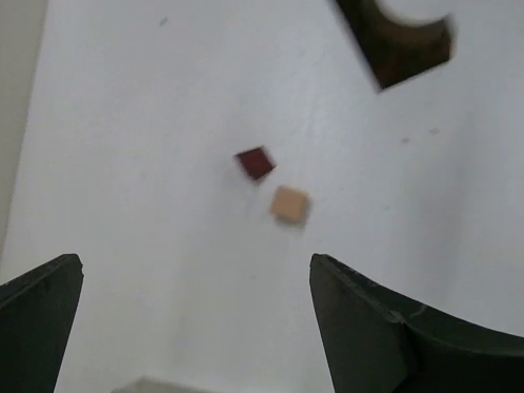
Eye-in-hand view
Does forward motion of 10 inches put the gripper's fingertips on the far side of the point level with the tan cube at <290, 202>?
yes
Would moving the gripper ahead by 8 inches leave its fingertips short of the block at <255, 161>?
yes
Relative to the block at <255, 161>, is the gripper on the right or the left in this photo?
left
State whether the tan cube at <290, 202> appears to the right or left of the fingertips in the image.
right
